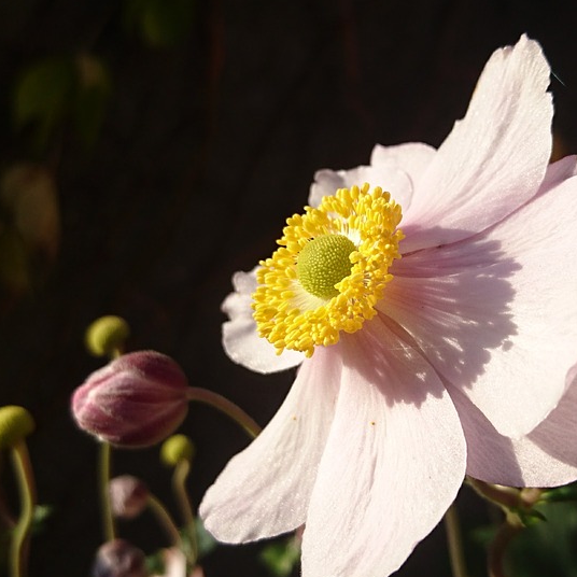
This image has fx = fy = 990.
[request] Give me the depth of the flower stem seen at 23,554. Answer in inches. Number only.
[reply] 5
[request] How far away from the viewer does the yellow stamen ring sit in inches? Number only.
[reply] 5
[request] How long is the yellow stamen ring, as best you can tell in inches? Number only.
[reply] 1
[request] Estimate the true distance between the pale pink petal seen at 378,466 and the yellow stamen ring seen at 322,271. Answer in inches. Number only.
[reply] 1
